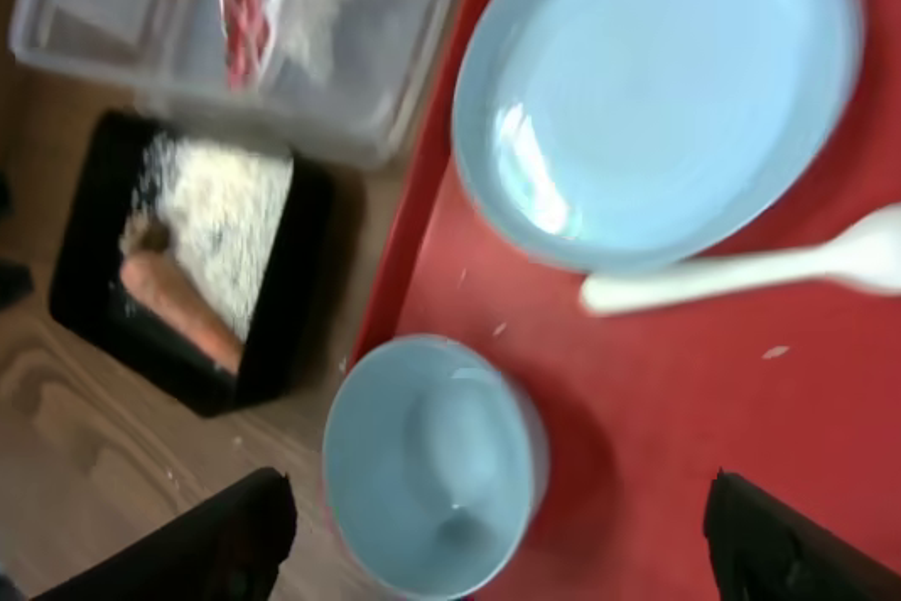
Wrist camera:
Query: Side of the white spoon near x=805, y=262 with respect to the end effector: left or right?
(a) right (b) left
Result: (a) right
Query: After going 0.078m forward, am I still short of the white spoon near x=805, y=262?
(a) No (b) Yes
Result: (b) Yes
